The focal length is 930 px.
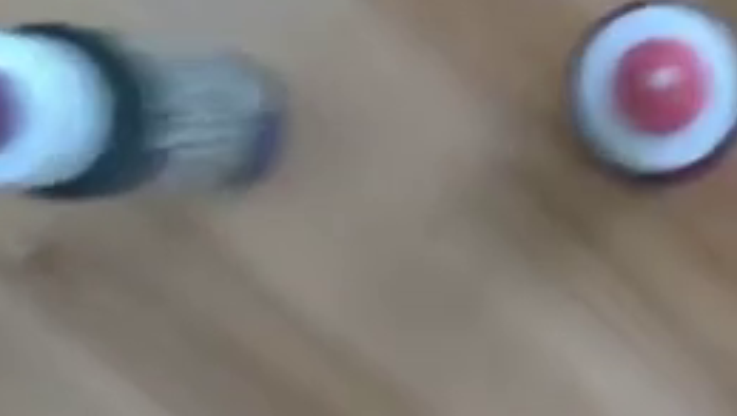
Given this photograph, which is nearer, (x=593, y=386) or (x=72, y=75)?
(x=72, y=75)

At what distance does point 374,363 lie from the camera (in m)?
0.265

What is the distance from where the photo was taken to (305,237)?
268 mm

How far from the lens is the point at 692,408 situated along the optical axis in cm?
24.0

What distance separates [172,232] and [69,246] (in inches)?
1.21

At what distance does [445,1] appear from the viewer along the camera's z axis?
0.252 metres

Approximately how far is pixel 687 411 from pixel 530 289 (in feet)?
0.182

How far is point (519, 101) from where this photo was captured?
0.815ft

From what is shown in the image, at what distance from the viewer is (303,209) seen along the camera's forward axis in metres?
0.268

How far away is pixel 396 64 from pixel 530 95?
0.037 m

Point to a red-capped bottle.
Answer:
(658, 89)

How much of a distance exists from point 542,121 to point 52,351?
0.517 feet

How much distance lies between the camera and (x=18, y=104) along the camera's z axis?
17.7 cm

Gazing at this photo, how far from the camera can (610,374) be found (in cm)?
24.6

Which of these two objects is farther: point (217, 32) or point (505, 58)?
point (217, 32)

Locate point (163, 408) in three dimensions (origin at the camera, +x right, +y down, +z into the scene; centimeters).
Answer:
(-5.8, 5.9, 28.5)

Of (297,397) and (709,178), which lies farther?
(297,397)

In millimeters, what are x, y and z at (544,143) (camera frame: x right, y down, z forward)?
(48, -17, 247)
